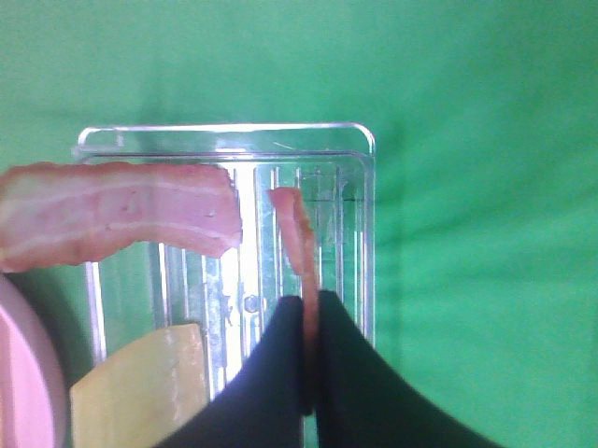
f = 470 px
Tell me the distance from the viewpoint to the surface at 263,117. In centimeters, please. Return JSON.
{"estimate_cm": 24.5}

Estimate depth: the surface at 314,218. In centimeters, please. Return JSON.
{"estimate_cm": 24.7}

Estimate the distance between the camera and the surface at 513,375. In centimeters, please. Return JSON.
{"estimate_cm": 24.6}

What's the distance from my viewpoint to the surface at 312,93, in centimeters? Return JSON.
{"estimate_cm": 24.0}

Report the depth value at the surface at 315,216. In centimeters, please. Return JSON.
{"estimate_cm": 24.7}

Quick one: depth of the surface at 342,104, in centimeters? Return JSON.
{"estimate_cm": 23.8}

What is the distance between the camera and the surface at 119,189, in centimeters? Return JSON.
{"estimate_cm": 22.9}

